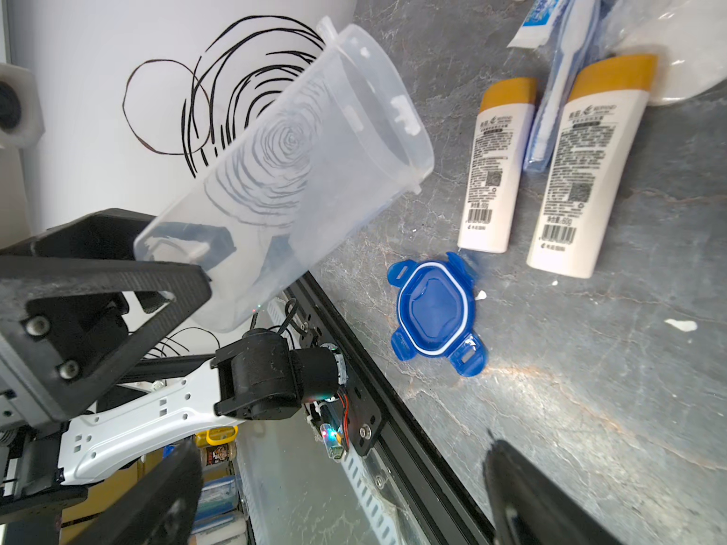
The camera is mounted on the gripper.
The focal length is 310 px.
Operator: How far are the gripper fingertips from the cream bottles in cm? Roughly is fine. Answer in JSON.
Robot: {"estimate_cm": 22}
